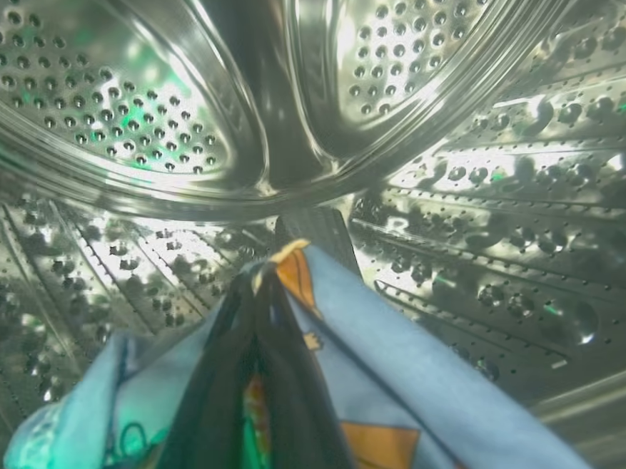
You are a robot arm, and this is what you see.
The point at <460, 75> or the point at <617, 42>, farther from camera? The point at <460, 75>.
What's the distance from my viewpoint to the point at <556, 6>? Use cm. 23.0 cm.
What's the camera's distance to the point at <586, 17>? Use cm. 22.2 cm.
Say the depth of the point at <359, 4>. Use cm. 22.8 cm.
Tell me how far into the scene the point at <415, 8> sits, measured from the camera. Use cm. 24.3 cm.
What's the camera's distance to the point at <392, 6>? Use cm. 23.9 cm.
How far is the point at <415, 8> from the point at <359, 4>? Use cm. 4.2 cm.
Tell me the distance between the point at <617, 42> and the point at <392, 6>. Use cm. 13.2 cm.
